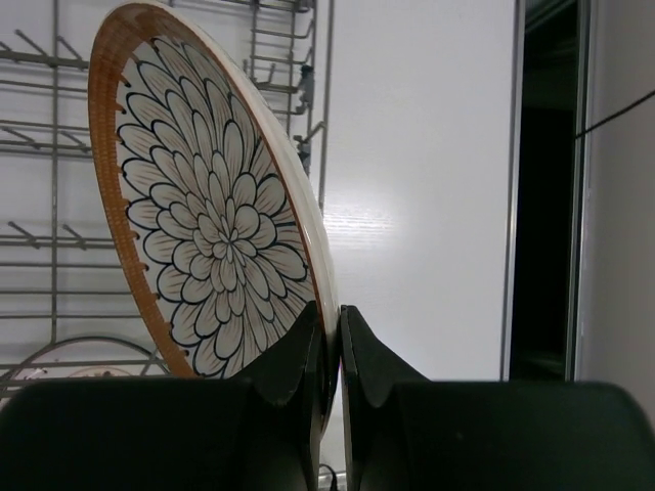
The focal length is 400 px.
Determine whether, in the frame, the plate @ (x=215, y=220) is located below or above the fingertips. Above
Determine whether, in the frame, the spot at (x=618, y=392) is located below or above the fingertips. Below
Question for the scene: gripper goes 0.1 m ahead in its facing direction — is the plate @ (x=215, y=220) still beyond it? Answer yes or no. No
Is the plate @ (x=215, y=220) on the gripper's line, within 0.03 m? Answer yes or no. No
